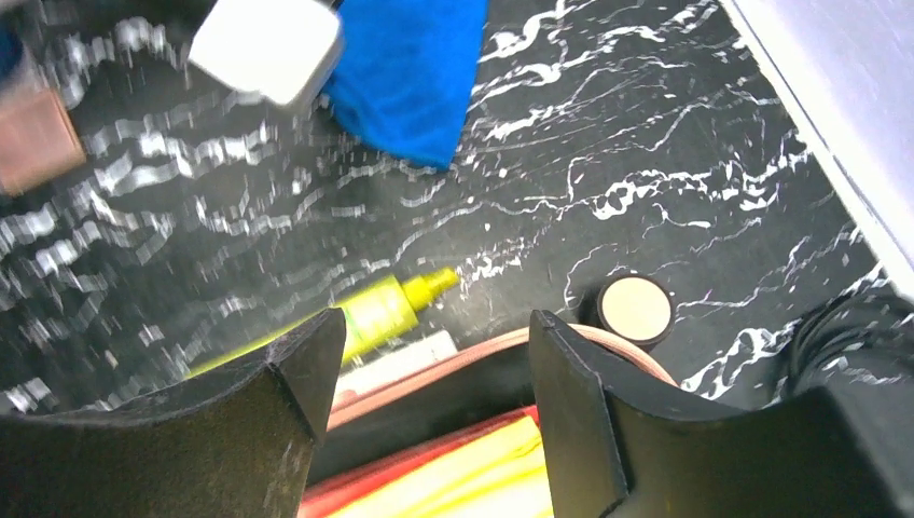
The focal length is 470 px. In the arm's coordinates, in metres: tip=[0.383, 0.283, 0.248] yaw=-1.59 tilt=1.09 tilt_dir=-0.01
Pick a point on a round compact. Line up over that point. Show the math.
Round compact: at (636, 305)
Spot straight below the gripper: (445, 347)
Gap right in the image: about 0.133 m
Gap up in the image: about 0.028 m
Image right, in the arm's axes = (cos(yaw), sin(yaw)) = (cos(-1.59), sin(-1.59)) = (-0.019, -1.000)
Image up, in the arm's axes = (-sin(yaw), cos(yaw)) = (1.000, -0.019)
Move = gap right * image right + gap up * image up = 0.133 * (-0.019, -1.000) + 0.028 * (1.000, -0.019) = (0.025, -0.134) m
Goal = tip + move = (0.383, 0.283) + (0.025, -0.134) = (0.408, 0.149) m
Length of the move = sqrt(0.025^2 + (-0.134)^2) = 0.136 m
Lined up before moving (within 0.02 m)? 0.136 >= 0.02, so no
